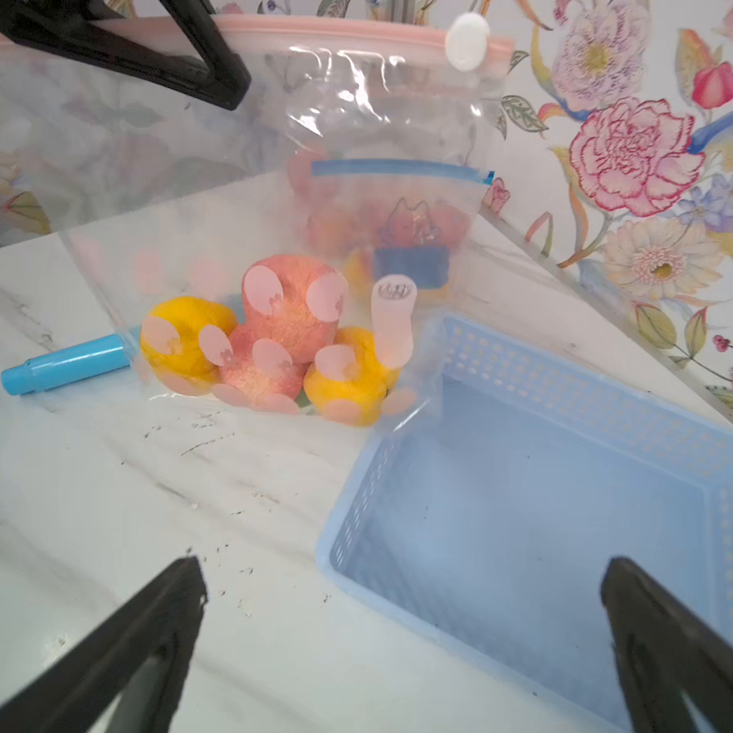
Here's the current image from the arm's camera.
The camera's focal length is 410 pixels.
**Question:** Hey, is the blue basket @ (x=561, y=471) within 90 cm of your fingertips right now? (yes/no)
**Answer:** Yes

